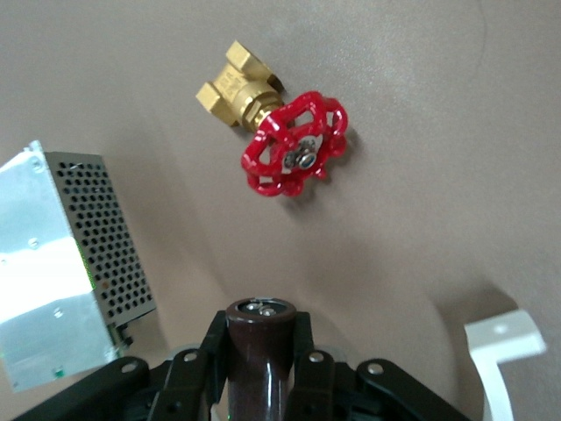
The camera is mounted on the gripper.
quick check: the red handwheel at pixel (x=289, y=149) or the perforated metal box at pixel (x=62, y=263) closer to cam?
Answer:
red handwheel
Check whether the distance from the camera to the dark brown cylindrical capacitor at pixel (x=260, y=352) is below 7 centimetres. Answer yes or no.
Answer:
No.
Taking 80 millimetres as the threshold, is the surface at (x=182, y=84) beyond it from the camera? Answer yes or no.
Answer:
Yes.
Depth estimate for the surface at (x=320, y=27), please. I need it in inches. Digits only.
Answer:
6.5
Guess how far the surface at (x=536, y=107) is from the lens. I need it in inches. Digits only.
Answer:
5.4
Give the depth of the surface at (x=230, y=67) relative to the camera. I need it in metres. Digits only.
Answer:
0.160
